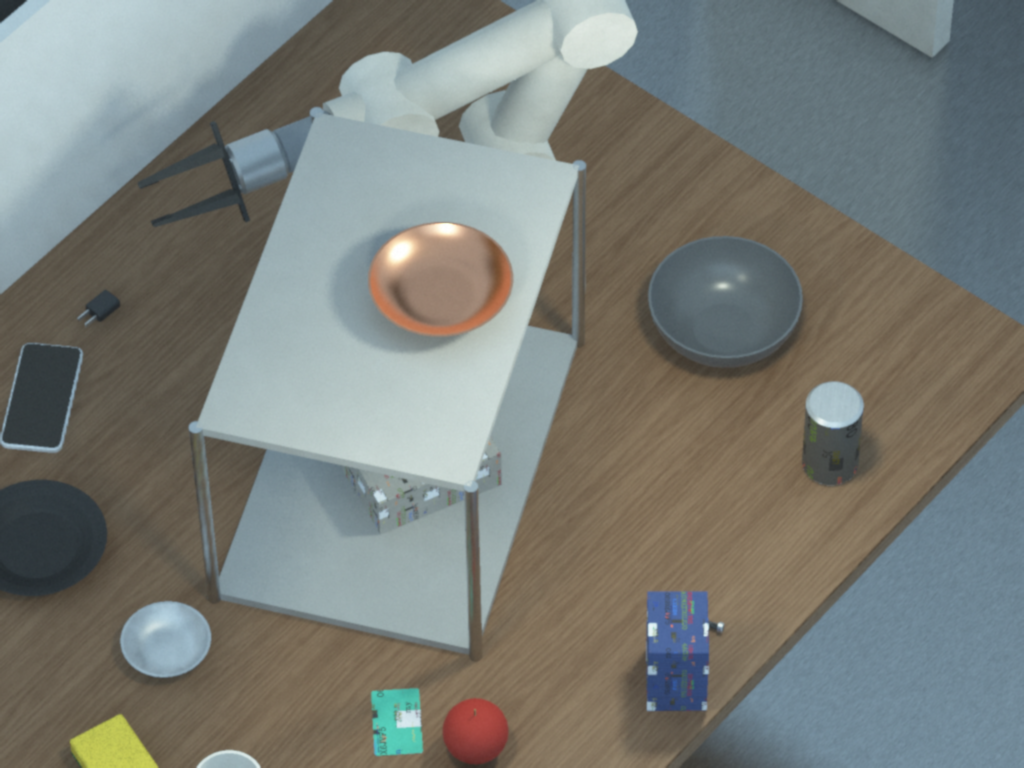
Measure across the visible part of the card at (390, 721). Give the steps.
Physical size: about 5.3 cm
Edges: (373, 723), (420, 720)
Size in pixels = sqrt((420 - 373)^2 + (723 - 720)^2) = 47 px
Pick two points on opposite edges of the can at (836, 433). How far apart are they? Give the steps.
Physical size: about 6.4 cm
Edges: (804, 431), (860, 435)
Size in pixels = sqrt((860 - 804)^2 + (435 - 431)^2) = 56 px
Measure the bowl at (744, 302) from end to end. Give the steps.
Physical size: about 18.0 cm
Edges: (649, 302), (801, 302)
Size in pixels = 801 - 649 = 152 px
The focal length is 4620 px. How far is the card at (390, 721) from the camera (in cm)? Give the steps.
Depth = focal length * physical size / size in pixels = 4620 * 5.3 / 47 = 521.0 cm
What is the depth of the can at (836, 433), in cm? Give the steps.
Depth = focal length * physical size / size in pixels = 4620 * 6.4 / 56 = 528.0 cm
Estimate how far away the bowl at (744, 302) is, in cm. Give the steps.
Depth = focal length * physical size / size in pixels = 4620 * 18.0 / 152 = 547.1 cm
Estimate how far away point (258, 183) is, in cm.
542.1
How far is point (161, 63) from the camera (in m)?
5.57
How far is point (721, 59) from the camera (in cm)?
664.1
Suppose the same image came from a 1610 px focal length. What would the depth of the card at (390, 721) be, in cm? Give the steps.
Depth = focal length * physical size / size in pixels = 1610 * 5.3 / 47 = 181.6 cm
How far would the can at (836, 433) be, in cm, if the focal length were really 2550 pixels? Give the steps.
Depth = focal length * physical size / size in pixels = 2550 * 6.4 / 56 = 291.4 cm
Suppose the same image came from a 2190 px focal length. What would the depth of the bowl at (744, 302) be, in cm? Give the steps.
Depth = focal length * physical size / size in pixels = 2190 * 18.0 / 152 = 259.3 cm
